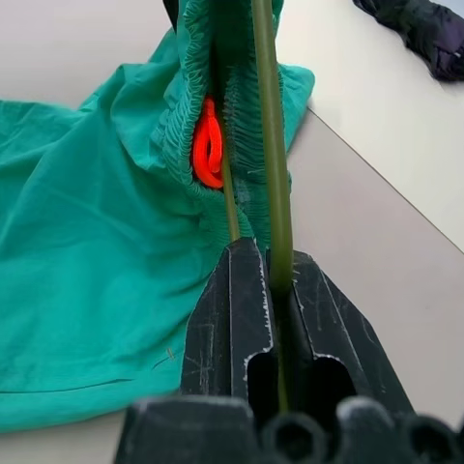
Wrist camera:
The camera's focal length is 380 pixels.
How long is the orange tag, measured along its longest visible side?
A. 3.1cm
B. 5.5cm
A.
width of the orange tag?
1.0cm
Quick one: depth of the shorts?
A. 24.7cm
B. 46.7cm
A.
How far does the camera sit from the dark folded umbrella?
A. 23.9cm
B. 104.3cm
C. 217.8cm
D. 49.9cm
D.
